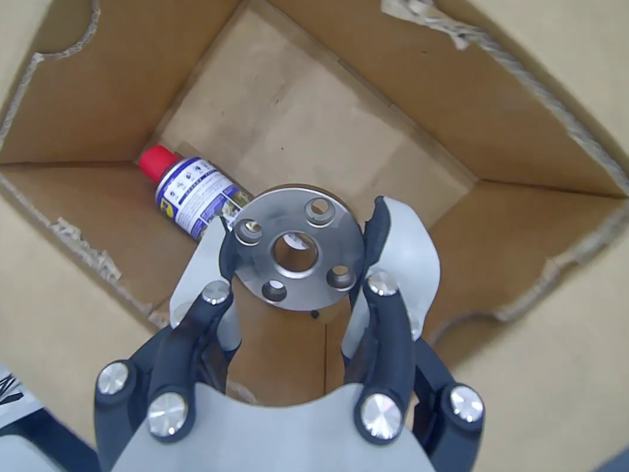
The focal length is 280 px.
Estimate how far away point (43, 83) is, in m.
0.168
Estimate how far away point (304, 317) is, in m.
0.301
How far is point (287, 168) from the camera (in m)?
0.291
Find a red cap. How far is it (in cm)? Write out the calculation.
Position in the image: (158, 161)
Endpoints: (144, 174), (167, 149)
Size in pixels = √((167 - 144)² + (174 - 149)²) = 34 px
Real size ≈ 3.2 cm
Depth = focal length · real size / size in pixels = 280 · 3.2 / 34 = 26.4 cm
